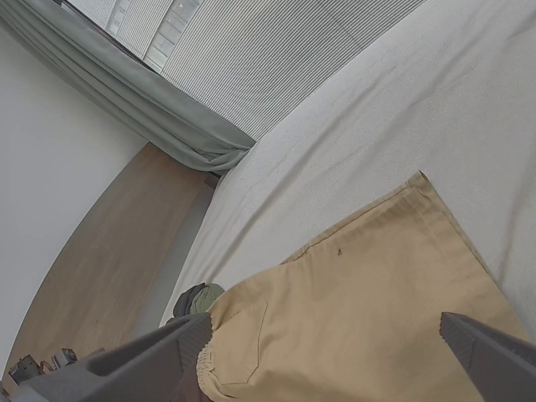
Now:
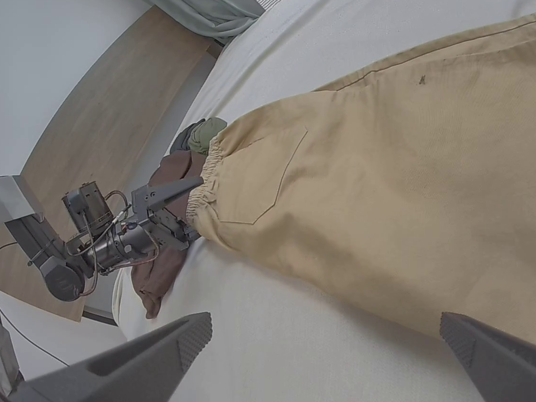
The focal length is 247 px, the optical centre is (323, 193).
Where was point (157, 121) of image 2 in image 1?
[159, 263]
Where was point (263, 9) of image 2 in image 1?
[252, 141]
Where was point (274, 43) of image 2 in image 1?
[264, 203]
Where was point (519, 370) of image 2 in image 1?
on the gripper
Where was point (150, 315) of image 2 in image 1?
out of view
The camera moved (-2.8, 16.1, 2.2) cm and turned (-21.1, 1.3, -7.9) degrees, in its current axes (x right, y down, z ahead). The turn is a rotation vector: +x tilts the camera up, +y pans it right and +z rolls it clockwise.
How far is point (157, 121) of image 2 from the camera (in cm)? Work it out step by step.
Same point in image 1: (159, 263)
Lens distortion: too large to triangulate
Depth by eye: about 92.8 cm
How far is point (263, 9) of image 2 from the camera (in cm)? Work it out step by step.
Same point in image 1: (252, 141)
Lens distortion: too large to triangulate
Depth by eye: about 109.9 cm
